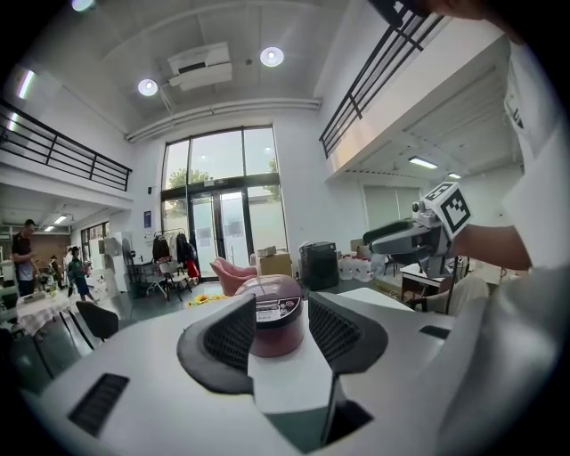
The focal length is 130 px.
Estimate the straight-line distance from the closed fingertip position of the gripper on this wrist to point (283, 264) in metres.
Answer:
2.228

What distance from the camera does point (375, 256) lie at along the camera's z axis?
9.948 ft

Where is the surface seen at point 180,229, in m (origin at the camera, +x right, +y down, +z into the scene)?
(-2.789, 0.030, 3.204)

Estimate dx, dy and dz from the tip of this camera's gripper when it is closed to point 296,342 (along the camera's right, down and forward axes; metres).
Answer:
(0.042, 0.337, 0.266)

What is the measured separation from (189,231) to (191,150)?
2527mm

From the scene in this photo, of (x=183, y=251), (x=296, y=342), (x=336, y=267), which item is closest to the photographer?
(x=296, y=342)

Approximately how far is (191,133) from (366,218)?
6.086m

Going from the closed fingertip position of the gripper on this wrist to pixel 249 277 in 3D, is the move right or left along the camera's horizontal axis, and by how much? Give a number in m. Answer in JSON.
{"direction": "left", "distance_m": 0.460}

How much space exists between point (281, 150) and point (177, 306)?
14.642 feet

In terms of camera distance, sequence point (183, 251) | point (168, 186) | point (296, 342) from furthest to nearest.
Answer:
point (168, 186)
point (183, 251)
point (296, 342)

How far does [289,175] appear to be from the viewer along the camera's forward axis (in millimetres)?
3431

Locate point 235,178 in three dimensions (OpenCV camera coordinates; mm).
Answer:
(-1269, -1375, 3485)

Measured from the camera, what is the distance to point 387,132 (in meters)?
1.391

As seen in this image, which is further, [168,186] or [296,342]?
[168,186]

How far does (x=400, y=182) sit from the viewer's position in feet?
12.752

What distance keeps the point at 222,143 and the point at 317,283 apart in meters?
4.591

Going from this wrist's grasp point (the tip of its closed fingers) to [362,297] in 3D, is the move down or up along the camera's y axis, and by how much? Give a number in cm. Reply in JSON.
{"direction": "down", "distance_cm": 36.9}

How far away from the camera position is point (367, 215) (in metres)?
3.656

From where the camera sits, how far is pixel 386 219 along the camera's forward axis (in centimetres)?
375.4

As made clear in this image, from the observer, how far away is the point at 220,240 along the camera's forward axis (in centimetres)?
343.7

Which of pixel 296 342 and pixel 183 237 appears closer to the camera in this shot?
pixel 296 342

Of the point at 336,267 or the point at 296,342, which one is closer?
the point at 296,342

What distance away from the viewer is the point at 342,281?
2.695 m

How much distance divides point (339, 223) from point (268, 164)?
8.621ft

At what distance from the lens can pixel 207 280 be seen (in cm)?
337.4

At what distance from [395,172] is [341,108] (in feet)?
9.651

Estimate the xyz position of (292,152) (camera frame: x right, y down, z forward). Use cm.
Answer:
(30.6, -211.1, 345.7)
